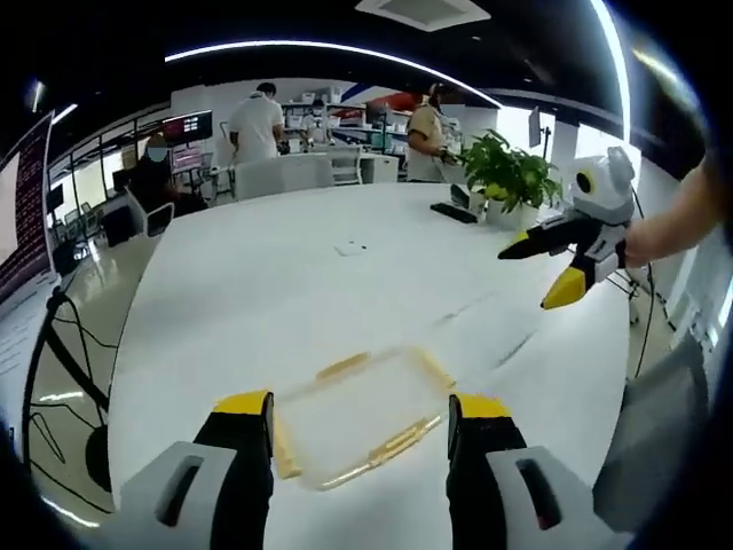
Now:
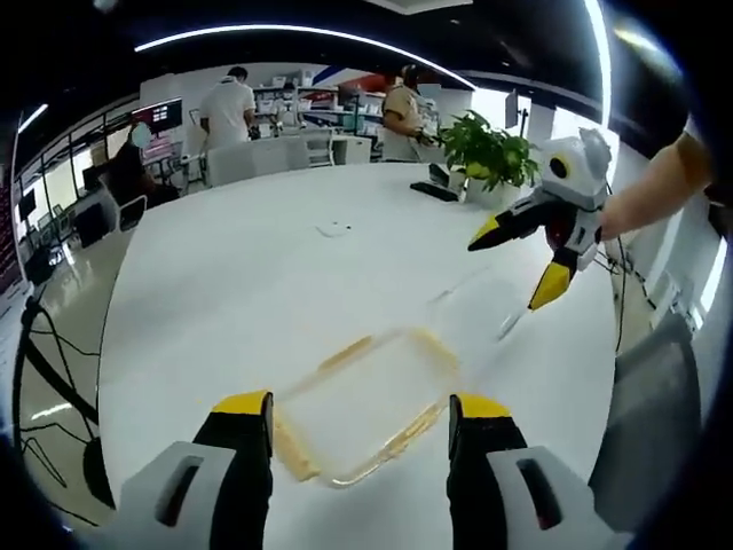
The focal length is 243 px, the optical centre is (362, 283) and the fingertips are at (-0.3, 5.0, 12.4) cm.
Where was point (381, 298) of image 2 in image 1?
[386, 317]
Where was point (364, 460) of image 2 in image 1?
[348, 464]
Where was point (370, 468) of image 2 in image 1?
[352, 473]
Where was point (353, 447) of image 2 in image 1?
[338, 452]
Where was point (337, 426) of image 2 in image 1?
[325, 432]
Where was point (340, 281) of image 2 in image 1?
[349, 299]
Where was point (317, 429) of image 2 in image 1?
[306, 433]
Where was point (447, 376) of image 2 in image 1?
[441, 394]
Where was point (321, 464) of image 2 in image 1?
[303, 464]
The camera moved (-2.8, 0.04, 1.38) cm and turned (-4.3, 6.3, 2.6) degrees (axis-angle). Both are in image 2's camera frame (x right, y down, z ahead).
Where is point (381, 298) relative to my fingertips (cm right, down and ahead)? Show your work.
Match in image 1: (386, 317)
Lens distortion: small
With the camera's turn undone = (386, 317) rotated by (4.3, -6.3, -2.6) degrees = (360, 298)
Disparity in x = 360 - 381 = -21 px
Pixels from centre = 360 - 362 = -2 px
Depth = (focal length * move right - pixels from centre * move ahead) / disparity = (243 * (-2.8) - (-2) * 1.38) / (-21) = (-680.4 - (-2.76)) / (-21) = -677.64 / (-21) = 32.3 cm
Right of the camera = (x - centre x) * depth / focal length = (381 - 362) * 32.3 / 243 = 2.5 cm
Down from the camera = (y - centre y) * depth / focal length = (298 - 283) * 32.3 / 243 = 2.0 cm
From the fingertips = (right, down, depth) - fingertips = (2.5, 2.0, 32.3) - (-0.3, 5.0, 12.4) = (2.8, -3.0, 19.9) cm
Would closing now pinch that exact spot? no
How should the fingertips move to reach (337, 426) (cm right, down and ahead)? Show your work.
Match in image 1: (325, 432)
Lens distortion: significant, but it mostly cancels in the depth
With the camera's turn undone = (325, 432) rotated by (4.3, -6.3, -2.6) degrees = (306, 413)
Disparity in x = 306 - 337 = -31 px
Pixels from centre = 306 - 362 = -56 px
Depth = (focal length * move right - pixels from centre * move ahead) / disparity = (243 * (-2.8) - (-56) * 1.38) / (-31) = (-680.4 - (-77.28)) / (-31) = -603.12 / (-31) = 19.5 cm
Right of the camera ~ -2.3 cm
Down from the camera ~ 13.2 cm
From the fingertips = (right, down, depth) - fingertips = (-2.3, 13.2, 19.5) - (-0.3, 5.0, 12.4) = (-2.0, 8.2, 7.1) cm
Would closing now pinch that exact spot? no
